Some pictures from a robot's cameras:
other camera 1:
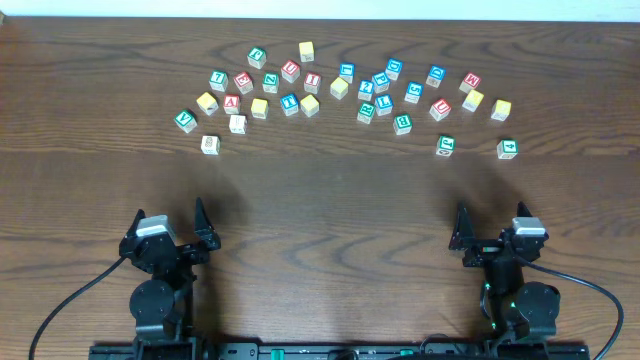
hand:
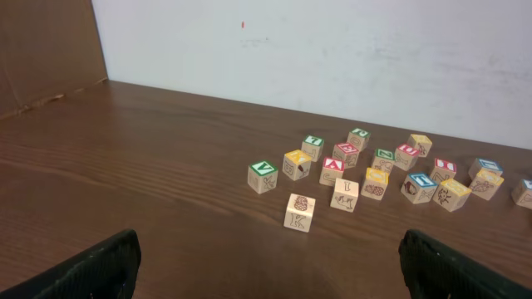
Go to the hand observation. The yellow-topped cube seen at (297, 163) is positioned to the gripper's right.
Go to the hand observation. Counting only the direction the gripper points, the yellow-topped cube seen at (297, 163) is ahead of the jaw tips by 10.5 inches.
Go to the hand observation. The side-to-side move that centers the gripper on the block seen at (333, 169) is 3.7 inches to the right.
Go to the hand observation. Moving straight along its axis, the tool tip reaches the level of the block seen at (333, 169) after 10.3 inches.
